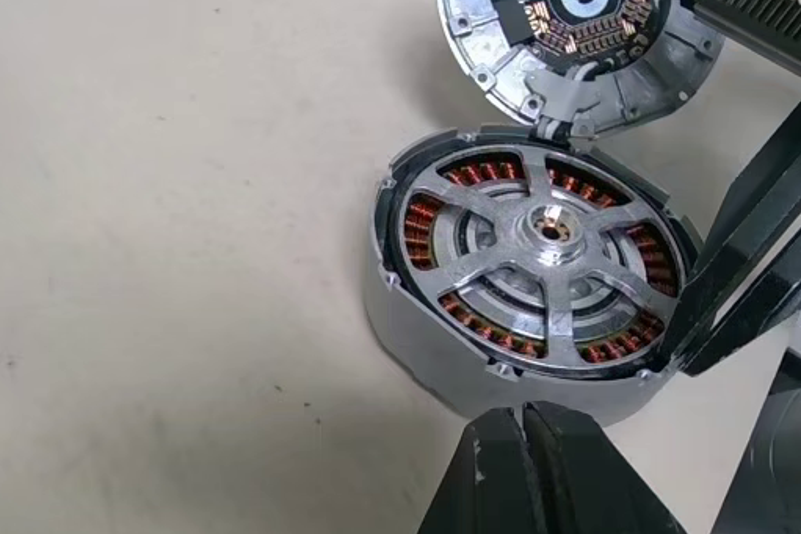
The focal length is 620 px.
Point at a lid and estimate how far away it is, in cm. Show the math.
Location: (577, 55)
Endpoints: (456, 58), (715, 58)
Apparent span = 715 - 456 = 259 px
Actual span: about 7.4 cm
Depth = focal length * actual span / apparent span = 620 * 7.4 / 259 = 17.7 cm
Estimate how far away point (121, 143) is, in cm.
16.5
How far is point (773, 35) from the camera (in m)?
0.149
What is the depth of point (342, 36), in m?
0.213
